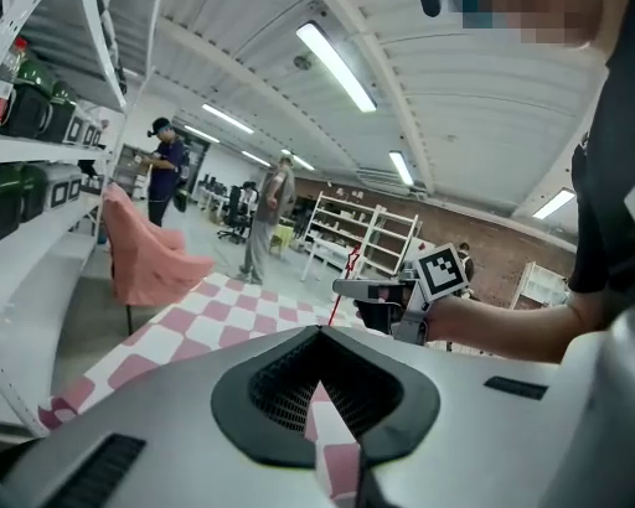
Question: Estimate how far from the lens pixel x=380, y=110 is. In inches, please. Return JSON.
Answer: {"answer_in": 84.8}

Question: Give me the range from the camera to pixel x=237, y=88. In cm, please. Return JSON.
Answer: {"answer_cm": 256.0}

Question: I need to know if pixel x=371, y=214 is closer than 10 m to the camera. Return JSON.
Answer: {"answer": true}

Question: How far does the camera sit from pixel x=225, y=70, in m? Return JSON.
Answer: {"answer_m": 1.848}

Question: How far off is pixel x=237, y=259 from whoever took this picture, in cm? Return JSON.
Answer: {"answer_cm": 307.6}

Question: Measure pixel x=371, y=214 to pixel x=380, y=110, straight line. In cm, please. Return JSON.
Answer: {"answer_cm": 276.2}

